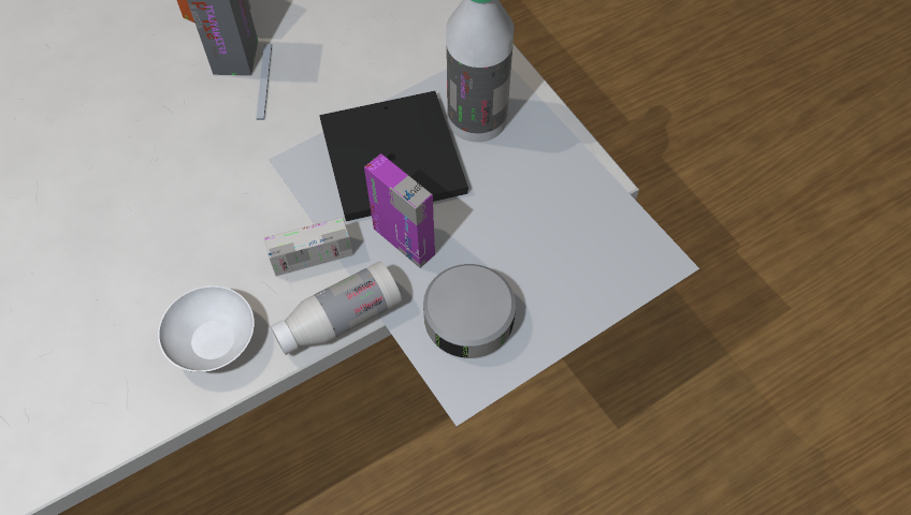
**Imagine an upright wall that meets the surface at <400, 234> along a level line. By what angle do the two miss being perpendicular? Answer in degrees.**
90

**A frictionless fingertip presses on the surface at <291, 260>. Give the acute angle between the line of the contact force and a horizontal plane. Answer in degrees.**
0

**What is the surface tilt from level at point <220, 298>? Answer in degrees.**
51

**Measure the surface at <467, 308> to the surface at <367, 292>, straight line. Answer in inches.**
3.6

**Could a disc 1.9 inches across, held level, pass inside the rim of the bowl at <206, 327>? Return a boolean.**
true

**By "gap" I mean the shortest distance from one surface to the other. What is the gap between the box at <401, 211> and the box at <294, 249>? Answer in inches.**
1.1

